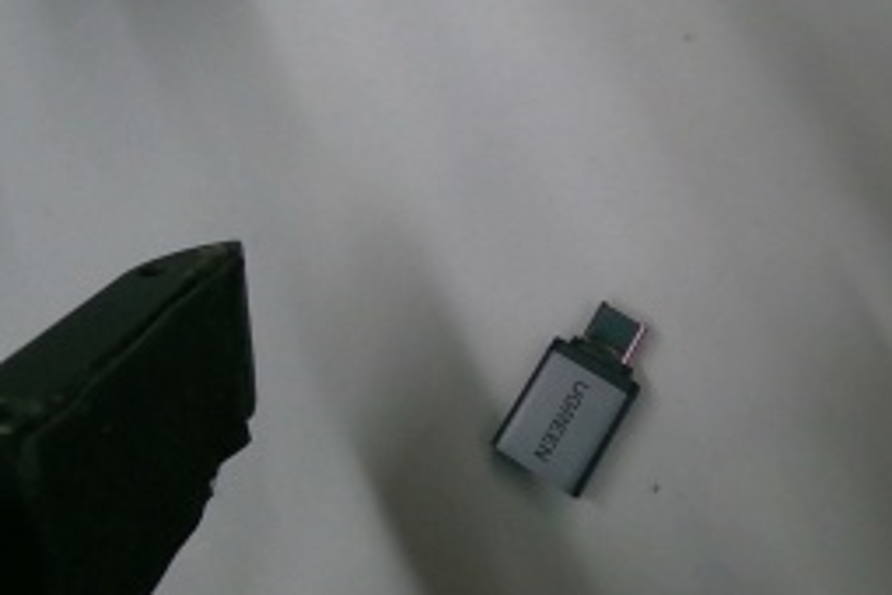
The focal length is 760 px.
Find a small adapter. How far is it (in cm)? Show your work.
Location: (557, 428)
Endpoints: (534, 470), (622, 315)
Apparent size = √((622 - 534)² + (470 - 315)²) = 178 px
Physical size ≈ 2.6 cm
Depth = focal length · physical size / apparent size = 760 · 2.6 / 178 = 11.1 cm
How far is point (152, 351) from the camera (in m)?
0.066
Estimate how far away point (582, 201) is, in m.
0.125
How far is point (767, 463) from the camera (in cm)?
11.0
